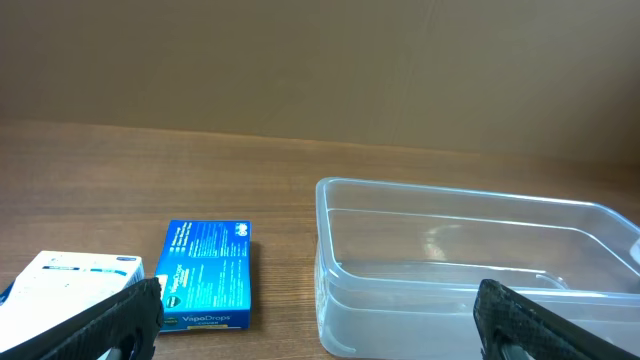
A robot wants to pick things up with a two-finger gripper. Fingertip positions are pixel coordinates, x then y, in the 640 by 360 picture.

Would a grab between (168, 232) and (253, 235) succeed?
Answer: No

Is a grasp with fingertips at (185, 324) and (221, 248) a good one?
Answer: No

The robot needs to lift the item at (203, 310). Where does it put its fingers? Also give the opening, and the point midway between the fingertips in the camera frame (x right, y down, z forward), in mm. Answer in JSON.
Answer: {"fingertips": [[154, 278], [255, 274]], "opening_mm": 90, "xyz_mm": [-106, 89, 300]}

